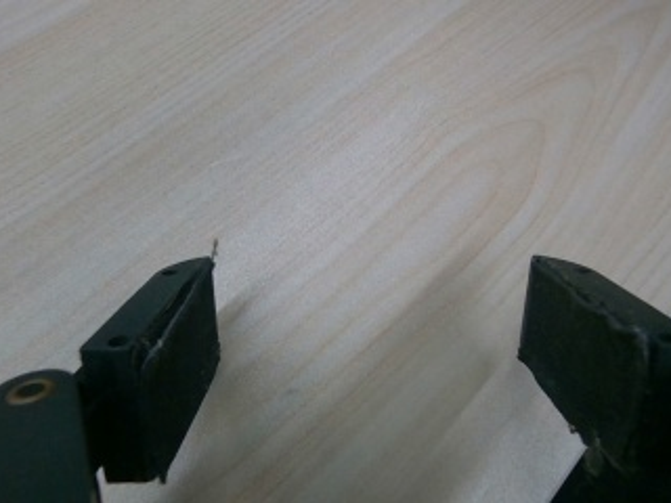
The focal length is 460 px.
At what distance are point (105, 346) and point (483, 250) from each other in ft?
0.31

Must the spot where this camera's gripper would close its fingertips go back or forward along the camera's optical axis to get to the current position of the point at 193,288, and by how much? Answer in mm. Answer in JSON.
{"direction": "back", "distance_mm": 34}

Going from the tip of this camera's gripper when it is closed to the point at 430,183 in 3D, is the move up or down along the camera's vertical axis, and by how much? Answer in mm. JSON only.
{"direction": "up", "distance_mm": 27}

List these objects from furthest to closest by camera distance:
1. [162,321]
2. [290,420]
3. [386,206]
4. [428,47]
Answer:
[428,47] → [386,206] → [290,420] → [162,321]

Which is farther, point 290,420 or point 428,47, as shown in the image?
point 428,47

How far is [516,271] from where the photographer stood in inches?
4.79

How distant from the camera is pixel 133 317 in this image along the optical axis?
68 millimetres

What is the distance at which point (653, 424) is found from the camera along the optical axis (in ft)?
0.21

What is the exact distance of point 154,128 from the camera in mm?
129

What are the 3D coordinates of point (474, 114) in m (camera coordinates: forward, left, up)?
(0.140, -0.043, 0.042)

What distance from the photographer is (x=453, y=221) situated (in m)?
0.13

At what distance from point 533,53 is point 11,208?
0.536ft

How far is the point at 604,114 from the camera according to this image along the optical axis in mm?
144

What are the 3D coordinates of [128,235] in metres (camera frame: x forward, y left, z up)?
(0.117, 0.053, 0.004)

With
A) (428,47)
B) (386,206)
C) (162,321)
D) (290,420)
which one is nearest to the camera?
(162,321)

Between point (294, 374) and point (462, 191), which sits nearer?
point (294, 374)

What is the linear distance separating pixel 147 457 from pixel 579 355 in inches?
2.74

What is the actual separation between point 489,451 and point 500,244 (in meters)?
0.05

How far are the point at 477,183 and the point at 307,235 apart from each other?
5.2 cm

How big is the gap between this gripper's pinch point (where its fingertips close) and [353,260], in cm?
0.9

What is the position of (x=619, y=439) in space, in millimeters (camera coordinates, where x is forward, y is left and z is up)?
(67, -42, -28)

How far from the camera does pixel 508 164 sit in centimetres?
13.4

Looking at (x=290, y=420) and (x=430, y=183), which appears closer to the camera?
(x=290, y=420)

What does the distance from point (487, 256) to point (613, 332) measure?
56 millimetres

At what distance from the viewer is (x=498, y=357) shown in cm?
11.3

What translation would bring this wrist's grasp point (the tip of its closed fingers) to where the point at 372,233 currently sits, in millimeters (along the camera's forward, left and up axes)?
(9, 0, 12)

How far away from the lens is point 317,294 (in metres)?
0.12
